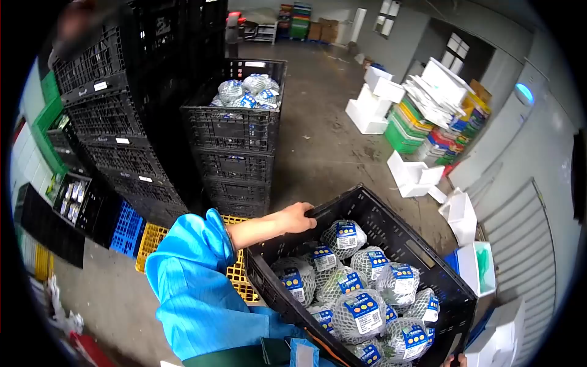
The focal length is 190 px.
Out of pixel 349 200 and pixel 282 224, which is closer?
pixel 282 224

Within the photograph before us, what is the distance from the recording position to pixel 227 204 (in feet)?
4.09

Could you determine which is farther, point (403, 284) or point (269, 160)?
point (269, 160)

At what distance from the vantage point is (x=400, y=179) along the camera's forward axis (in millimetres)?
2107

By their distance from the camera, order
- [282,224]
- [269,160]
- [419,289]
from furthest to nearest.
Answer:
[269,160]
[419,289]
[282,224]

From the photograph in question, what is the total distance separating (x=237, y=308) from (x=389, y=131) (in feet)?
10.24

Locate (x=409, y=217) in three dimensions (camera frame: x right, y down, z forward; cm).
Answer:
(142.4, 51.3, 212.3)

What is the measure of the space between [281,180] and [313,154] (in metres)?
0.49

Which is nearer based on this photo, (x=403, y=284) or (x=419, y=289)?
(x=403, y=284)

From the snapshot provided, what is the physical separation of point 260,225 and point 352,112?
3187 mm

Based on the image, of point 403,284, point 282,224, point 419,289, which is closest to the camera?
point 282,224

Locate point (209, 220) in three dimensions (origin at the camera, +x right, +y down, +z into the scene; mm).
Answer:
(-142, 68, 267)

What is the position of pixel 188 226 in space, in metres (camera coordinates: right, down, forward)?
(-0.180, 0.079, 0.258)

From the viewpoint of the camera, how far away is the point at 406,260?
490 mm

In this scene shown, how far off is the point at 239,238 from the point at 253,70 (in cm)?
113.2

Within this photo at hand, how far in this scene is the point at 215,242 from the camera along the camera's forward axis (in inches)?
9.71

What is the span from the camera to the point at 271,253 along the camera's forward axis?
18.28 inches

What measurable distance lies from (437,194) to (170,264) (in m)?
2.93

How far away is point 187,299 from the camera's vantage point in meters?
0.14

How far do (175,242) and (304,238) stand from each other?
1.304 feet

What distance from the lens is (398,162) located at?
83.10 inches

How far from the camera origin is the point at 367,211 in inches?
22.46

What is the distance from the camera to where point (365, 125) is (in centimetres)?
272.3
